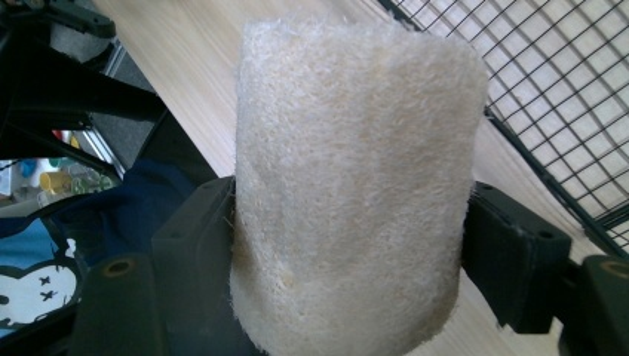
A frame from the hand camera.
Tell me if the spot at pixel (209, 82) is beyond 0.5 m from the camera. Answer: No
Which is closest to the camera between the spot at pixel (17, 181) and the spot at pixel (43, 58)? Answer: spot at pixel (43, 58)
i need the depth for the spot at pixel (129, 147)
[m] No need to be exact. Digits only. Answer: 1.35
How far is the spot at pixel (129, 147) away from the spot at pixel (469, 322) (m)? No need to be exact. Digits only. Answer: 1.45
